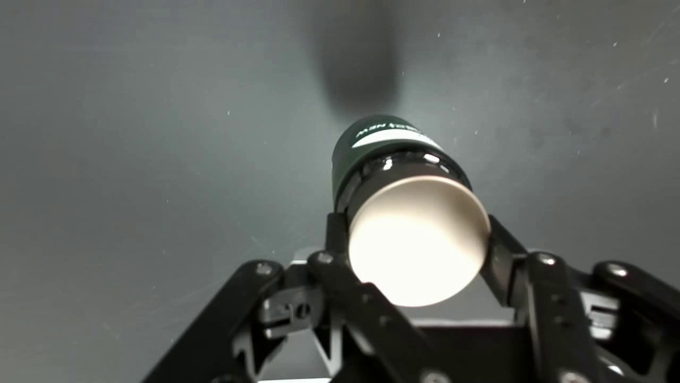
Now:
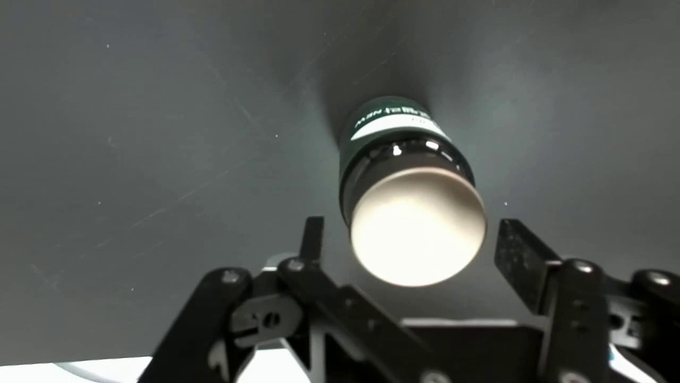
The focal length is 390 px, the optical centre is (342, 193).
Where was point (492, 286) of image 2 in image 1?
hidden
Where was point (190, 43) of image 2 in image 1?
[220, 200]
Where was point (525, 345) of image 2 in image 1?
on the gripper
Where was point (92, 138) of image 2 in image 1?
[152, 250]
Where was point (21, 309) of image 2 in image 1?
[92, 351]
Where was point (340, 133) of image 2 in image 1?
hidden
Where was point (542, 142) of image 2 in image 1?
hidden
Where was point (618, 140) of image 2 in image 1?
hidden
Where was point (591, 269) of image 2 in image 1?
on the gripper
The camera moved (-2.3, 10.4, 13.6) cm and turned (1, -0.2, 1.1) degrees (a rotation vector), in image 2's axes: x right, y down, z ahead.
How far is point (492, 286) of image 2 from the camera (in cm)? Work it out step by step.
Match in image 1: hidden, so can't triangulate
Depth ≈ 31.1 cm
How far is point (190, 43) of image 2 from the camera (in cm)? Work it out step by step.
Match in image 1: (220, 200)
Lens distortion: small
With the camera's turn undone = (220, 200) rotated by (-1, 0.2, -1.1) degrees = (222, 209)
Disparity in y = 209 − 43 = 166 px
Pixels from centre = 209 − 193 = 16 px
Depth = (focal length × move down − pixels from centre × move ahead) / disparity = (390 × 10.4 − 16 × 13.6) / 166 = (4056 − 217.6) / 166 = 3838.4 / 166 = 23.1 cm
